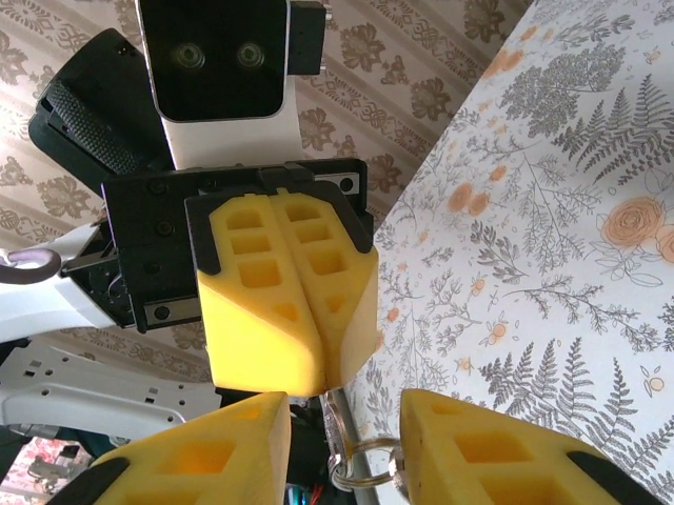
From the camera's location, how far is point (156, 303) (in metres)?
0.160

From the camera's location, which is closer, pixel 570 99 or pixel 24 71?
pixel 570 99

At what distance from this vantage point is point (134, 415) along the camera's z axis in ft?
1.233

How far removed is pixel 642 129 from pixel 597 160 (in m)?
0.037

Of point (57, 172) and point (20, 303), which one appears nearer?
point (20, 303)

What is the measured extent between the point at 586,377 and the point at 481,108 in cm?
38.8

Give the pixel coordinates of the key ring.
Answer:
(369, 471)

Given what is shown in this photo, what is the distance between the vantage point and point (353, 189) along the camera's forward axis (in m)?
0.178

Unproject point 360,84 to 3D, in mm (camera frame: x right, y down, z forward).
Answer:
(32, -260, 635)

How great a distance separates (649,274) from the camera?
0.266 meters

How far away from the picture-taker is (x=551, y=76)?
447 mm

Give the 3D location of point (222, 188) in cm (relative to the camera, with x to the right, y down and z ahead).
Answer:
(-4.1, -2.2, 14.5)

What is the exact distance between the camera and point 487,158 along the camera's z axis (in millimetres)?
481

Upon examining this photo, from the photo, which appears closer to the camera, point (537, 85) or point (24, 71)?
point (537, 85)

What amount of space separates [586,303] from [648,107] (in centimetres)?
17.0

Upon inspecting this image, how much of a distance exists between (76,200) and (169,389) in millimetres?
377

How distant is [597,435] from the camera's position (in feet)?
0.818

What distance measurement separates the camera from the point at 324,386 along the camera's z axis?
95mm
